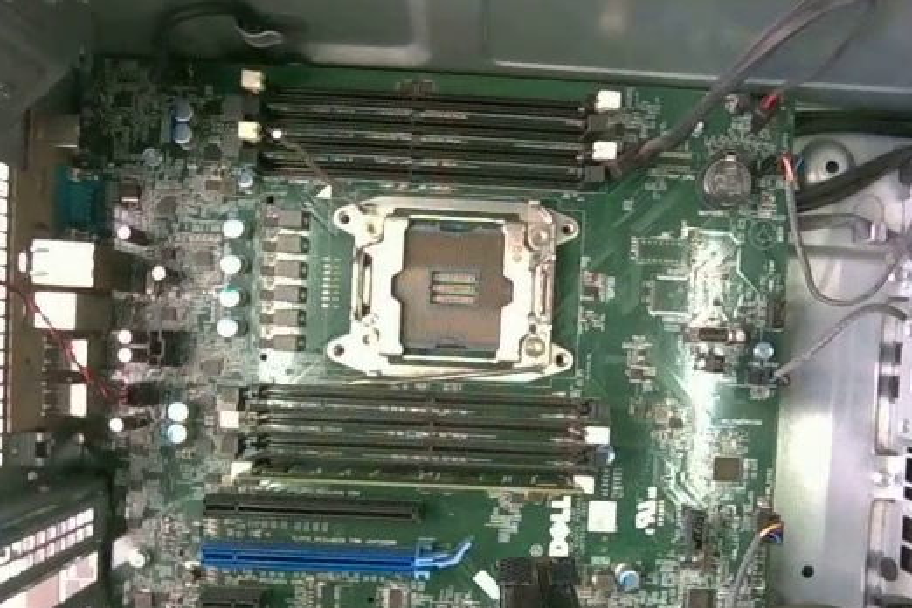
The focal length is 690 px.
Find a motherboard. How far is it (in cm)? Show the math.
Pixel: (423, 352)
Edge pixels: (118, 399), (776, 420)
Apparent size = √((776 - 118)² + (420 - 399)²) = 658 px
Real size ≈ 27.5 cm
Distance = focal length · real size / apparent size = 690 · 27.5 / 658 = 28.8 cm
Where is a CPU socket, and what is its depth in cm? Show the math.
Pixel: (451, 273)
Edge pixels: (352, 286), (552, 292)
Apparent size = √((552 - 352)² + (292 - 286)²) = 200 px
Real size ≈ 8.4 cm
Distance = focal length · real size / apparent size = 690 · 8.4 / 200 = 29.0 cm
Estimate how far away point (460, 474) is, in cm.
29.4
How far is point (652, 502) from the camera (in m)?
0.297
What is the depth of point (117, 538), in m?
0.292
